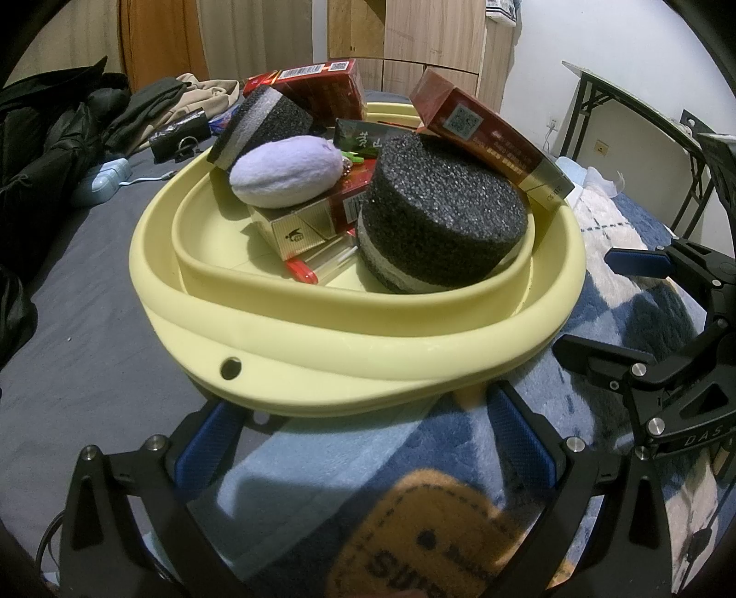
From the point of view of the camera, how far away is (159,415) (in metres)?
0.10

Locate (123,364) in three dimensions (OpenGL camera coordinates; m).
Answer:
(-0.138, -0.035, -0.117)

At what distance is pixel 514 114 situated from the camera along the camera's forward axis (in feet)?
4.42

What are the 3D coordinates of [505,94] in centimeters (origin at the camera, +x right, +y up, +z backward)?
(95.9, 139.1, -128.8)

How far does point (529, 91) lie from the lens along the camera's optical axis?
1.15 meters

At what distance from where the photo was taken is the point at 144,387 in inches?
4.37

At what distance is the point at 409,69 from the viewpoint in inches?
50.15

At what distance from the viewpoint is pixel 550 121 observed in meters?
1.19

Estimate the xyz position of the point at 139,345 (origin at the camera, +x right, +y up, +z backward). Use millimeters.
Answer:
(-130, -24, -125)

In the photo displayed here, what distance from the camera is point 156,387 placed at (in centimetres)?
11.2

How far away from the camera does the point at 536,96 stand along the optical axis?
1142 millimetres

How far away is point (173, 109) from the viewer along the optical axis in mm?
452
